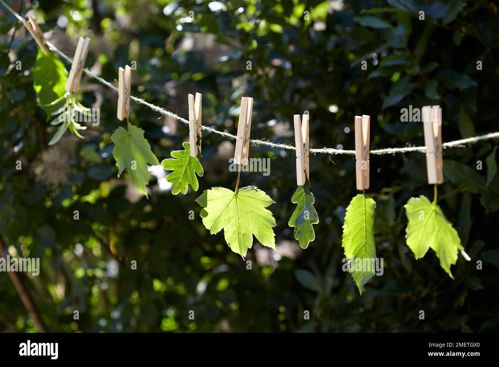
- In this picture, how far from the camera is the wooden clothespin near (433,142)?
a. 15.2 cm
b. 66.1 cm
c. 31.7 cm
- b.
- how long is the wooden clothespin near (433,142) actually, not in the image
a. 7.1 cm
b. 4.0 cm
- a.
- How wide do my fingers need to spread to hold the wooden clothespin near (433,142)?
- 1.6 cm
